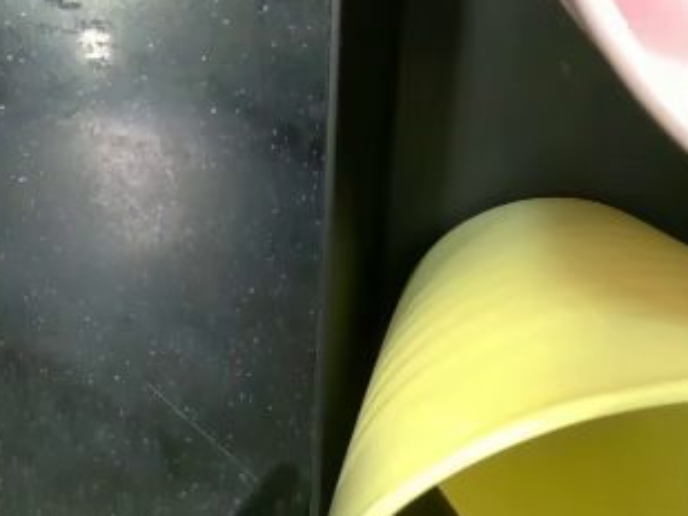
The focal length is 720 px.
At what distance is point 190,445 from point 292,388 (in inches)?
1.15

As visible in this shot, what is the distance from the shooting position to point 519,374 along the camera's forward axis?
0.064m

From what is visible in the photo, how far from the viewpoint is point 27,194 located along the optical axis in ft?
0.462

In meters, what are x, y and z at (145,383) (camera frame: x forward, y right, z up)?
(0.156, -0.044, -0.028)

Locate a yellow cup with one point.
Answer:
(617, 332)

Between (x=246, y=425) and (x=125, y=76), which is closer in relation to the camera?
(x=125, y=76)

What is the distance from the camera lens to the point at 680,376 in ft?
0.186

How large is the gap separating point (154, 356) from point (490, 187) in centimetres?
7.8

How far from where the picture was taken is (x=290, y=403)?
0.156 m

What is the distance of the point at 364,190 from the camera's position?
132 mm

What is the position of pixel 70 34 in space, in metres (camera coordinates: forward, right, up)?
(0.129, -0.049, 0.040)

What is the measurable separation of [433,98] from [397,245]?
0.028 m

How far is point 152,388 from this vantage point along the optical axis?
157 millimetres

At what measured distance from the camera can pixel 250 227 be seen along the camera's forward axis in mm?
142

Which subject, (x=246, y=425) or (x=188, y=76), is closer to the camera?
(x=188, y=76)

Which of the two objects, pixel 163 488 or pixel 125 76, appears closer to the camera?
pixel 125 76

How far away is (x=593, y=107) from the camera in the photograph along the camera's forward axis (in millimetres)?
127

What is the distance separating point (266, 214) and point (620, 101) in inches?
2.61
